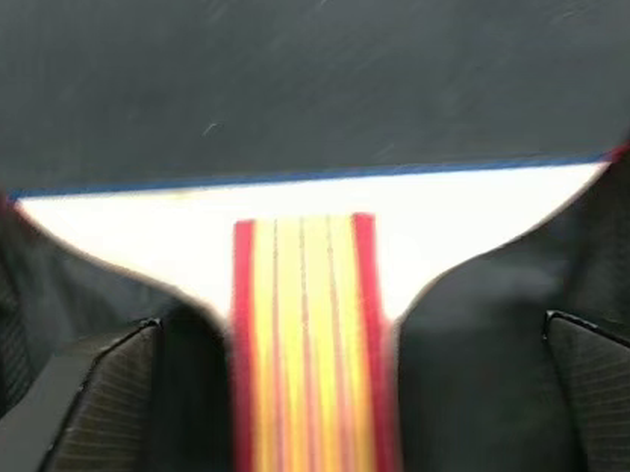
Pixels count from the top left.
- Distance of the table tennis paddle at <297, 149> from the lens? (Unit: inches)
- Approximately 4.7 inches
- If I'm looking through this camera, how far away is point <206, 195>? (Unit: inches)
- Approximately 4.6 inches
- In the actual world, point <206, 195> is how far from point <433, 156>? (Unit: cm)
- Approximately 4.5 centimetres
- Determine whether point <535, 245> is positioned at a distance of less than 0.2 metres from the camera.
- Yes
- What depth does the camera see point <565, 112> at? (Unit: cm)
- Approximately 12.4 centimetres
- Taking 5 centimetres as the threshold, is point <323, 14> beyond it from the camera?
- Yes
